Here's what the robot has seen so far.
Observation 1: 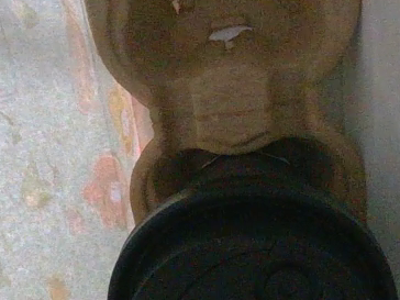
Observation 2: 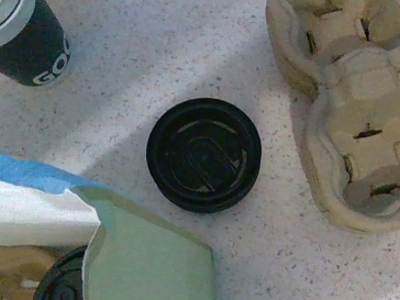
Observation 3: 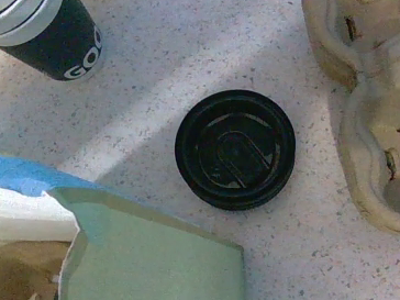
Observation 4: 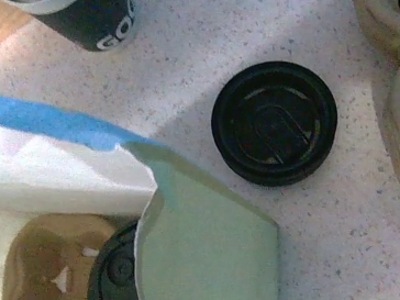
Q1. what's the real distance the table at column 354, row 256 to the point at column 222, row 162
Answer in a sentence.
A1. A straight line from the table at column 354, row 256 to the point at column 222, row 162 would be 12.7 cm long.

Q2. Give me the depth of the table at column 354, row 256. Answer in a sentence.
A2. The distance between the lens and the table at column 354, row 256 is 31.0 cm.

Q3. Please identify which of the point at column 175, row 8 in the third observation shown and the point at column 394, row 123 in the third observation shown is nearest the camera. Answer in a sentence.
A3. Between the point at column 175, row 8 in the third observation shown and the point at column 394, row 123 in the third observation shown, the one that comes first in depth is the point at column 394, row 123 in the third observation shown.

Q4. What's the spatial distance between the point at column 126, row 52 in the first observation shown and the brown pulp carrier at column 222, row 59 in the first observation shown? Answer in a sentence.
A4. Taking depth into account, the point at column 126, row 52 in the first observation shown and the brown pulp carrier at column 222, row 59 in the first observation shown are 4.0 cm apart.

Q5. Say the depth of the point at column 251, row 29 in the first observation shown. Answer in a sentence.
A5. By my estimate, the point at column 251, row 29 in the first observation shown is 20.3 cm from the camera.

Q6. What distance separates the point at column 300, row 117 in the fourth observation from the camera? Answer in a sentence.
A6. In camera coordinates, the point at column 300, row 117 in the fourth observation has a depth of 32.6 cm.

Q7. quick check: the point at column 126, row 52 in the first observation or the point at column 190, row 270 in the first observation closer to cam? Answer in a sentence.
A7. Comparing how far the point at column 126, row 52 in the first observation and the point at column 190, row 270 in the first observation are from the camera, the nearer is the point at column 190, row 270 in the first observation.

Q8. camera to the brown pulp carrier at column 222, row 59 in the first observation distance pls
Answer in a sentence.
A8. The brown pulp carrier at column 222, row 59 in the first observation is at a depth of 18.8 cm.

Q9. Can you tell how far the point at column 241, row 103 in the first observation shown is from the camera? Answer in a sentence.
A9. The distance between the lens and the point at column 241, row 103 in the first observation shown is 18.2 cm.

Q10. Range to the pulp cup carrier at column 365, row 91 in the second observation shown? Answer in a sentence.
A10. The estimated depth of the pulp cup carrier at column 365, row 91 in the second observation shown from the camera is 29.7 cm.

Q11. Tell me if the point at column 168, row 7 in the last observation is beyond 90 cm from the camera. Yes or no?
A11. no

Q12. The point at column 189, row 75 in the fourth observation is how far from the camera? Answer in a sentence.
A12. The camera depth at the point at column 189, row 75 in the fourth observation is 38.7 cm.

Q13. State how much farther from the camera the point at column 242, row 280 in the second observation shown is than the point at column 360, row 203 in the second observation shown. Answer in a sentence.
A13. The range offset of the point at column 242, row 280 in the second observation shown beyond the point at column 360, row 203 in the second observation shown is 4.7 cm.

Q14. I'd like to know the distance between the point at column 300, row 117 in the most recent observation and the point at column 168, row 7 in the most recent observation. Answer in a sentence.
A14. The 3D distance between the point at column 300, row 117 in the most recent observation and the point at column 168, row 7 in the most recent observation comes to 17.1 cm.

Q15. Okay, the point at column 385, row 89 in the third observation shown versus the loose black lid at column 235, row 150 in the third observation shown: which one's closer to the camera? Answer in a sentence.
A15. Out of the point at column 385, row 89 in the third observation shown and the loose black lid at column 235, row 150 in the third observation shown, closest to the camera is the point at column 385, row 89 in the third observation shown.

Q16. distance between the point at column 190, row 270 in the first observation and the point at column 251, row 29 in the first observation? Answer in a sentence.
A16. Measured in 3D, the distance from the point at column 190, row 270 in the first observation to the point at column 251, row 29 in the first observation is 13.0 cm.

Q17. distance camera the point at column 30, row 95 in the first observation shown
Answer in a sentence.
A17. The camera's distance to the point at column 30, row 95 in the first observation shown comes out to 21.4 cm.

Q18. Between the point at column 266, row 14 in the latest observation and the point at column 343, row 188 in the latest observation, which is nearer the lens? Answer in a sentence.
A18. Comparing the point at column 343, row 188 in the latest observation with the point at column 266, row 14 in the latest observation, the nearer to the camera is the point at column 343, row 188 in the latest observation.

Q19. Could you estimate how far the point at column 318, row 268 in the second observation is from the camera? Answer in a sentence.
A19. The picture puts the point at column 318, row 268 in the second observation at a depth of 33.7 cm.

